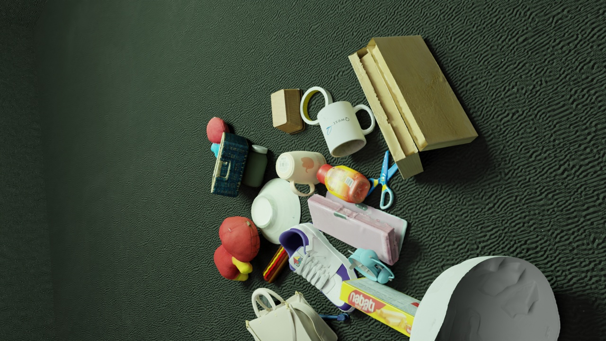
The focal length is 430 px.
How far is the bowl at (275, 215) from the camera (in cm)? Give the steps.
Edge pixels: (298, 195), (261, 233)
Actual size ≈ 13.9 cm
Size in pixels = √((298 − 261)² + (233 − 195)²) = 53 px
Distance = focal length × actual size / size in pixels = 430 × 13.9 / 53 = 112.8 cm
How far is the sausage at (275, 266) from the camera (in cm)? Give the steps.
Edge pixels: (285, 250), (265, 280)
Actual size ≈ 9.6 cm
Size in pixels = √((285 − 265)² + (280 − 250)²) = 36 px
Distance = focal length × actual size / size in pixels = 430 × 9.6 / 36 = 114.7 cm
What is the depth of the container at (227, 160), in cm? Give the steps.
Edge pixels: (237, 134), (223, 195)
Actual size ≈ 17.2 cm
Size in pixels = √((237 − 223)² + (195 − 134)²) = 63 px
Distance = focal length × actual size / size in pixels = 430 × 17.2 / 63 = 117.4 cm
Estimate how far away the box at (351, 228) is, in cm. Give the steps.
Edge pixels: (307, 203), (403, 241)
Actual size ≈ 22.8 cm
Size in pixels = √((403 − 307)² + (241 − 203)²) = 103 px
Distance = focal length × actual size / size in pixels = 430 × 22.8 / 103 = 95.2 cm
